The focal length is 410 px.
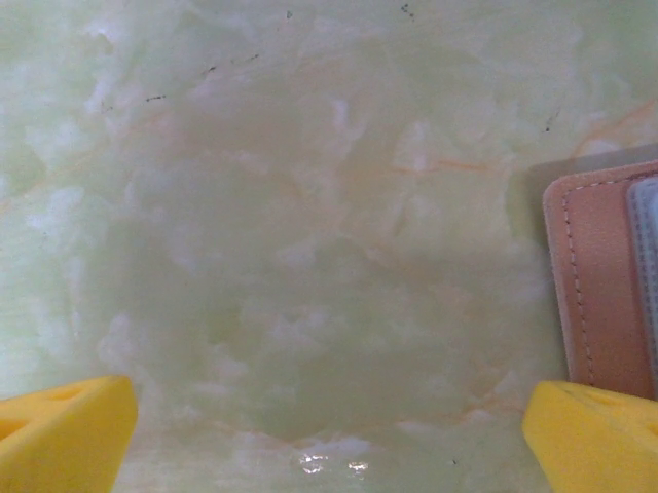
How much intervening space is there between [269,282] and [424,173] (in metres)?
0.046

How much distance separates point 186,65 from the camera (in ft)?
0.344

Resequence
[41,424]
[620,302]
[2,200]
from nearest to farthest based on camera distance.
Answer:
[41,424] < [620,302] < [2,200]

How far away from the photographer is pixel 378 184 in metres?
0.097

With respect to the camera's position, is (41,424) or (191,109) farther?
(191,109)

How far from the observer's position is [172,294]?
0.348 feet

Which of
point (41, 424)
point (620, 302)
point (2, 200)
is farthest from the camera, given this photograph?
point (2, 200)

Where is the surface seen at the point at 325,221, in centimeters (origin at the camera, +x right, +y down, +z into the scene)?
(-0.1, -0.6, 9.9)

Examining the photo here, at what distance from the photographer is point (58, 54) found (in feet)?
0.364

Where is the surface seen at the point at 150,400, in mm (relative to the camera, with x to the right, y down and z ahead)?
(-48, 41, 107)

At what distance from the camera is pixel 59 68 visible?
0.111 m

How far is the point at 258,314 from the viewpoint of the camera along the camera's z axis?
10.2 centimetres

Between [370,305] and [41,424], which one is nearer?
[41,424]

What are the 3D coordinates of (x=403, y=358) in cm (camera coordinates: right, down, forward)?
(1.8, 2.7, 9.7)

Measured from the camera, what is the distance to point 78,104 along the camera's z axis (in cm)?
11.0

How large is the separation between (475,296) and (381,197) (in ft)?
0.104

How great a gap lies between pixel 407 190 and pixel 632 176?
49mm

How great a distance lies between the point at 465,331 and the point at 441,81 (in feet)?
0.194

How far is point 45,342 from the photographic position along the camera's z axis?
0.369 ft

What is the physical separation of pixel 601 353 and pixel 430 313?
38 mm

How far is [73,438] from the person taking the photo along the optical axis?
0.237 feet

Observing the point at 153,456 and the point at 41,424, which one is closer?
the point at 41,424
